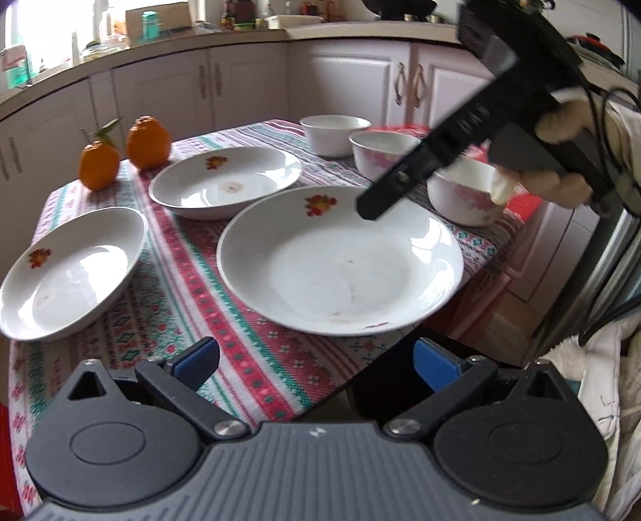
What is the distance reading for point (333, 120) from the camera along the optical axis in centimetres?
47.4

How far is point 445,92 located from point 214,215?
79.4cm

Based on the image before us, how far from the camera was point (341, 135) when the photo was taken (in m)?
0.403

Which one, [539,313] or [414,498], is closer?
[414,498]

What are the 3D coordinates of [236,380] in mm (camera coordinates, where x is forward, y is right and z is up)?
(164, -48, -66)

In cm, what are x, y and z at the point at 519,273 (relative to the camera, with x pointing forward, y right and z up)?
(78.9, 63.5, -1.5)

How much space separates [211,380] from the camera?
0.537ft

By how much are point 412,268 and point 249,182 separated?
23.9cm

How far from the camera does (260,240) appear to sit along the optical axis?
0.814ft

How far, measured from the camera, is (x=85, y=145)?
752mm

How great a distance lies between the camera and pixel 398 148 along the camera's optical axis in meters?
0.398

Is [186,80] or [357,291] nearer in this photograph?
[357,291]

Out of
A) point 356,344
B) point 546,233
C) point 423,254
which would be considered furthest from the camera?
point 546,233

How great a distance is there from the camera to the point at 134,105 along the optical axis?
80.7 centimetres

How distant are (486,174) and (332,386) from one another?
1.016 feet

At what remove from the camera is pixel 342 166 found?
16.40 inches

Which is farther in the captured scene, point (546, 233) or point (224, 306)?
point (546, 233)

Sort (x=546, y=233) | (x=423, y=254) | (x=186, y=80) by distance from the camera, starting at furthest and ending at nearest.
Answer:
(x=186, y=80) → (x=546, y=233) → (x=423, y=254)

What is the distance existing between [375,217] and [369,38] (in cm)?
95.2

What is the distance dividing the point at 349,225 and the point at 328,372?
154mm

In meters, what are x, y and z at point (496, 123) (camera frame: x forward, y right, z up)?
(0.118, 0.091, 0.074)

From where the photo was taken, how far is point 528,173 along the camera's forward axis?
160 mm

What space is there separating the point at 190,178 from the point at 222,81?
912 mm
